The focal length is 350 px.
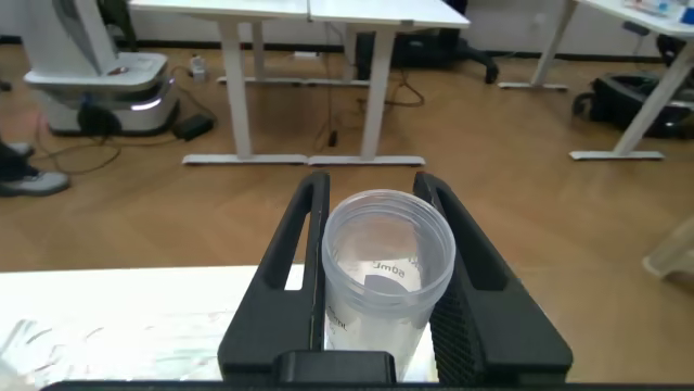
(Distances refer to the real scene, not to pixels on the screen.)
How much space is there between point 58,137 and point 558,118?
9.725ft

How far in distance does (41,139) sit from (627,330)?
8.703 ft

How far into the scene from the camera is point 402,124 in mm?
2126

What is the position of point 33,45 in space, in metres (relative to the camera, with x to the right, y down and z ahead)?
(-1.395, -0.690, 1.562)

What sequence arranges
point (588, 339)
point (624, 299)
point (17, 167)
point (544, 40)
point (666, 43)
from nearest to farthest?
point (588, 339) < point (624, 299) < point (17, 167) < point (666, 43) < point (544, 40)

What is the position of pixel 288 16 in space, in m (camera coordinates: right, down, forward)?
(-0.192, -0.633, 1.217)

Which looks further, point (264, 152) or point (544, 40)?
point (544, 40)

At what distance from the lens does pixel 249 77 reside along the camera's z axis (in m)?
2.483

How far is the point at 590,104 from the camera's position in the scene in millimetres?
2511

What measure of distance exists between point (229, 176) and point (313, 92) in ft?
3.321

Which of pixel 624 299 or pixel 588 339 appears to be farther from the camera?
pixel 624 299

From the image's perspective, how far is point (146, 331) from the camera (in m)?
0.323

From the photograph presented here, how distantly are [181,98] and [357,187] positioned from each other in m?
1.339

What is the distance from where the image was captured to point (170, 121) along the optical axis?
6.358 feet

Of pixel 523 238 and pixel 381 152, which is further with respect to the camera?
pixel 381 152

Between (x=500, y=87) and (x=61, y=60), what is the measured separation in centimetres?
272.2

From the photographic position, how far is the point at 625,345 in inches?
44.35

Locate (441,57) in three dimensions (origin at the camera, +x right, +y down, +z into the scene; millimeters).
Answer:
(768, -1115, 2755)

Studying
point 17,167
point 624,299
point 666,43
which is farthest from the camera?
point 666,43

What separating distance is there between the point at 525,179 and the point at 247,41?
2.423 m

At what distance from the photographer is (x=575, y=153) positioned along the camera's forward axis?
1958 mm

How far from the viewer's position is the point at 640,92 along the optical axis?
2.178m

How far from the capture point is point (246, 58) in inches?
110.88
